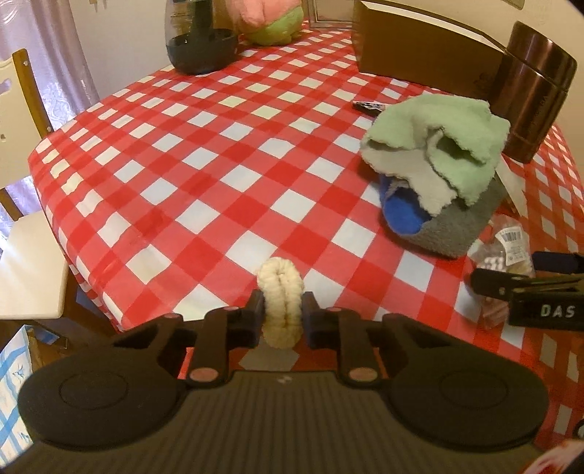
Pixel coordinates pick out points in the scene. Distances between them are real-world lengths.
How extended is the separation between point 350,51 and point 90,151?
0.487 meters

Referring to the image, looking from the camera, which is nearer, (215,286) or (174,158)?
(215,286)

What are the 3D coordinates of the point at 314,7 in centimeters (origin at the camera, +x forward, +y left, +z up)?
(49.0, -7.2, 53.9)

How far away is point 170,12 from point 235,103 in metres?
0.206

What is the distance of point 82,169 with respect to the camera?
0.811 ft

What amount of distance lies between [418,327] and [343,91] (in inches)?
13.67

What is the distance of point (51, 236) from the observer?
1.886 ft

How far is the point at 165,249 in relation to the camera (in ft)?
0.624

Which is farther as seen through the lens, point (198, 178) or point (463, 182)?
point (198, 178)

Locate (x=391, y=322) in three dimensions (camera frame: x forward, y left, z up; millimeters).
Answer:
(89, -38, -32)

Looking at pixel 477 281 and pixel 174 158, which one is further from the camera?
pixel 174 158

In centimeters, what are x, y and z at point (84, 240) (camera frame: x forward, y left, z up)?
(19.3, 17.5, -0.7)

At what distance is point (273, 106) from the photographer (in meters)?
0.312

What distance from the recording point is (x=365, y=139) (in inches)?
8.06

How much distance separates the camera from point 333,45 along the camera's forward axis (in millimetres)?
465

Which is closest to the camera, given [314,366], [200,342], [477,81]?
[200,342]

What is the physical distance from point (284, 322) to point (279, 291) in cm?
1.7

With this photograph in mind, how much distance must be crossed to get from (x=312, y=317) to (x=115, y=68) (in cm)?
96.0

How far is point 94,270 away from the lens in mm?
177

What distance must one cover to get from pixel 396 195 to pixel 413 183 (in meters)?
0.016

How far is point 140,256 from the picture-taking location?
186mm

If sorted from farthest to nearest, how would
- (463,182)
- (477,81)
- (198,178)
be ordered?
(477,81) → (198,178) → (463,182)

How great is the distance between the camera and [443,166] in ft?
0.573
